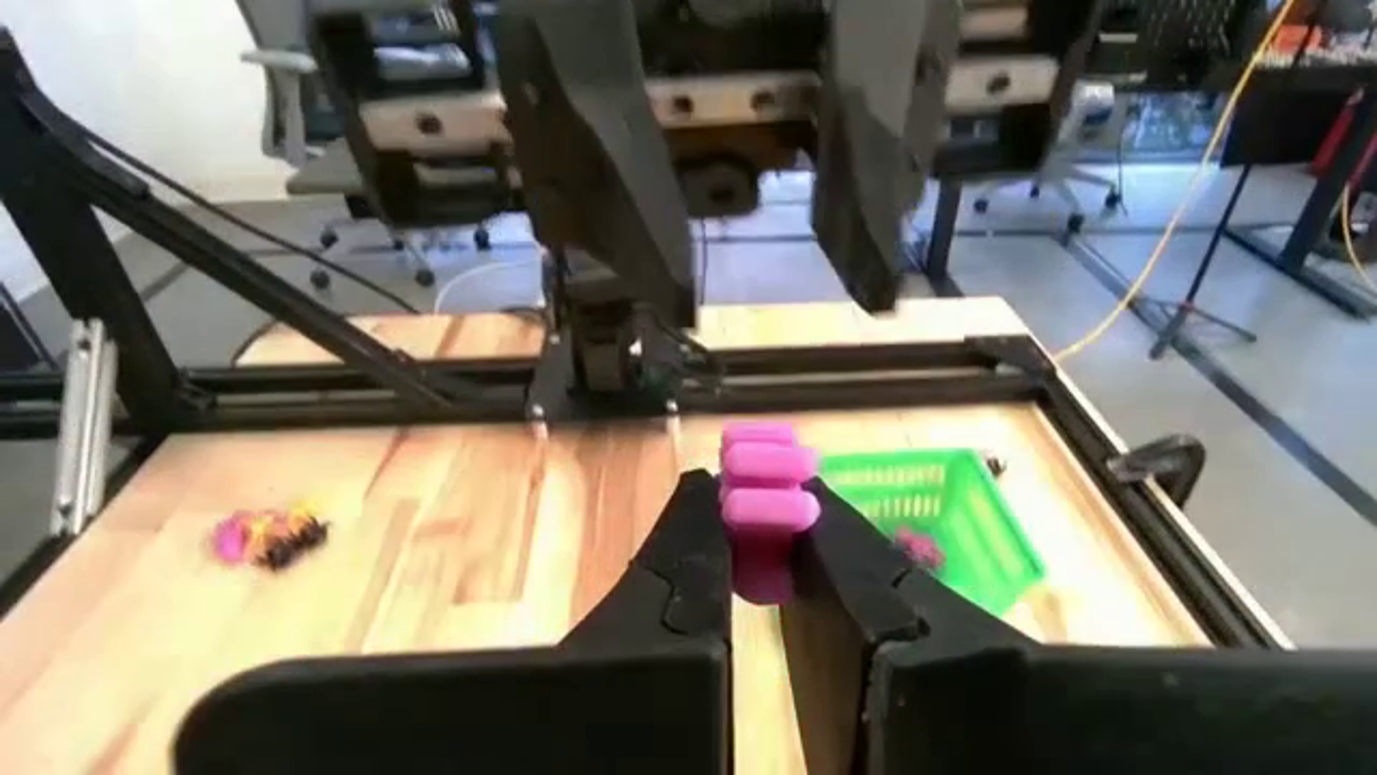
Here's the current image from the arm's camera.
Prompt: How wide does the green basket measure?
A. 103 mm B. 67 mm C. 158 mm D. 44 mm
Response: B

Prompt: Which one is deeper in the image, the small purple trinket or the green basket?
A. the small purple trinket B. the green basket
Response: B

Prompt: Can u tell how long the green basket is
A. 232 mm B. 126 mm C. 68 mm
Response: B

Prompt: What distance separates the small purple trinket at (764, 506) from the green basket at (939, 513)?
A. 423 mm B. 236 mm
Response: A

